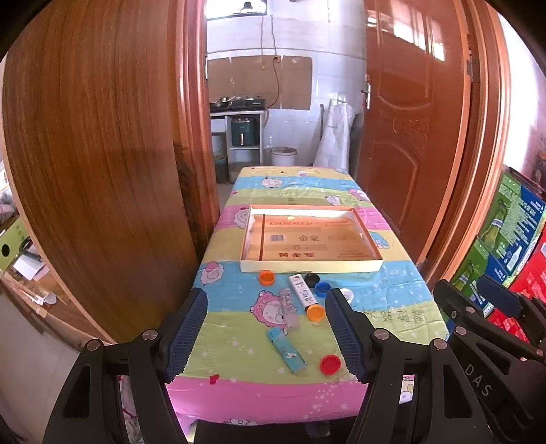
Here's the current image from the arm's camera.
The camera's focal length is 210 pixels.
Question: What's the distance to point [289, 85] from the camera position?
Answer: Estimated at 79.1in.

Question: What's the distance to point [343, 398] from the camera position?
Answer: Estimated at 8.1in.

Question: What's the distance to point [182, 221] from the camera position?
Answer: Estimated at 15.9in.

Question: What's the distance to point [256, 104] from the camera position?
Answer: Estimated at 67.0in.

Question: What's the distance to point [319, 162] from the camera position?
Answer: Estimated at 74.1in.

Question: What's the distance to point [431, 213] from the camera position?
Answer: Estimated at 27.2in.

